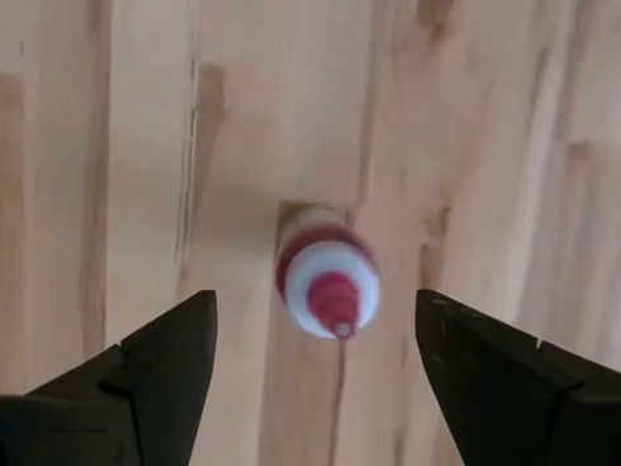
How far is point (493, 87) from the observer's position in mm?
209

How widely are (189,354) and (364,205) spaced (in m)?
0.147

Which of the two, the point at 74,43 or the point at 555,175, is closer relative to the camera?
the point at 74,43

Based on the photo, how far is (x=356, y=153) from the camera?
210 millimetres

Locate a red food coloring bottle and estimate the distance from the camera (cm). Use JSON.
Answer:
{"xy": [327, 280], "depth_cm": 11.7}

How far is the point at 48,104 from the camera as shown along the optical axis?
199 mm

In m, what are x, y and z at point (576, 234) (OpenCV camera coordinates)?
(0.134, 0.001, 0.220)

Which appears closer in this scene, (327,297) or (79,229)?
(327,297)

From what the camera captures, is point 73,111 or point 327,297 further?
point 73,111

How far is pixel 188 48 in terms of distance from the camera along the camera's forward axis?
0.653 feet

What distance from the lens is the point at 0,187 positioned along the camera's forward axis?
0.202 m

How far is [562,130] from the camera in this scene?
0.700 ft

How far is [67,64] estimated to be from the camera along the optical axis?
0.197 m

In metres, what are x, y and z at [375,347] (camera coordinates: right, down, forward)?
(0.034, 0.060, 0.223)

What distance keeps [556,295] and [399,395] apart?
0.096m

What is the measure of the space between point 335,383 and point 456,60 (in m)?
0.174

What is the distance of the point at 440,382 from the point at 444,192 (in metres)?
0.137

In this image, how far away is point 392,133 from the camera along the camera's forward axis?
0.687 feet
